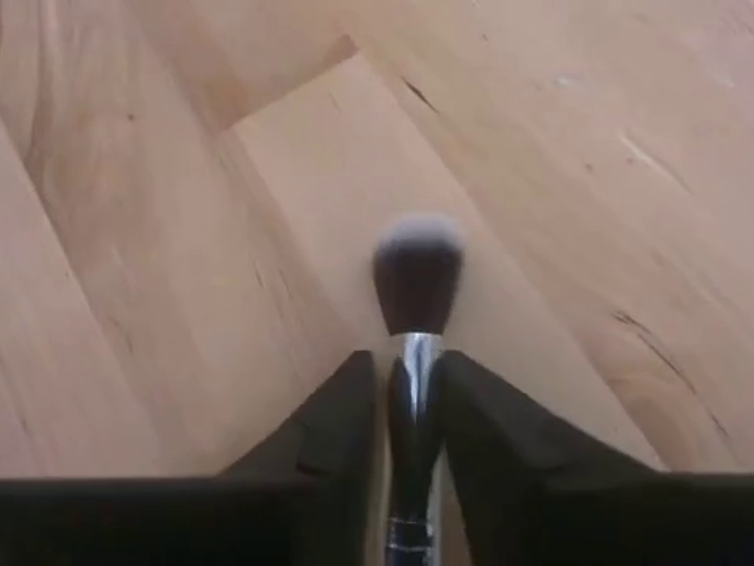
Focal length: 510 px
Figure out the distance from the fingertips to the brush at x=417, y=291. approx 17 mm
